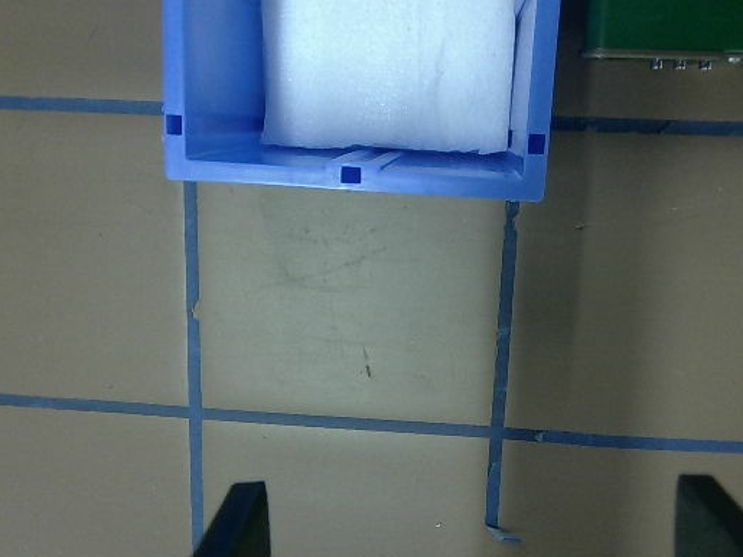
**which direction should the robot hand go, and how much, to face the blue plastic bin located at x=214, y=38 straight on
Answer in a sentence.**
The planar move that aligns the end effector with the blue plastic bin is 5.0 inches to the left and 6.1 inches up.

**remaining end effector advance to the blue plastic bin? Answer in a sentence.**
The along-axis distance from the fingertips to the blue plastic bin works out to 9.3 inches.

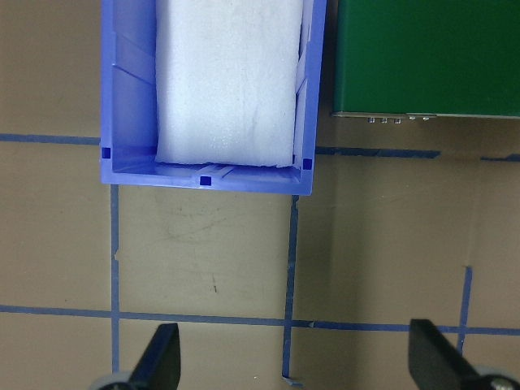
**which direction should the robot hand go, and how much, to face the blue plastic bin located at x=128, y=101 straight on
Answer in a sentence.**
The planar move that aligns the end effector with the blue plastic bin is 5.9 inches to the left and 5.0 inches up.

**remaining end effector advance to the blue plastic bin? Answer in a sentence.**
The along-axis distance from the fingertips to the blue plastic bin works out to 9.3 inches.

